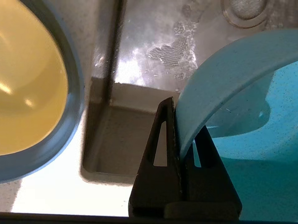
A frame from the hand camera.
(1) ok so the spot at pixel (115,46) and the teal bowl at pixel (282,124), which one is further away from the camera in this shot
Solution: spot at pixel (115,46)
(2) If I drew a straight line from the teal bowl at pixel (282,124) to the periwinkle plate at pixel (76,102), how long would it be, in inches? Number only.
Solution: 6.8
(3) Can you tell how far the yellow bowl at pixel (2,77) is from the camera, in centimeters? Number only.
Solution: 16.9
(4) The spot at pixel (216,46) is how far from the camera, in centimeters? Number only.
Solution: 40.8
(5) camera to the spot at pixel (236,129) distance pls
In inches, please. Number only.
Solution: 6.5
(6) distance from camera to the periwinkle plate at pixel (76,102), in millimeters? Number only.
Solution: 176
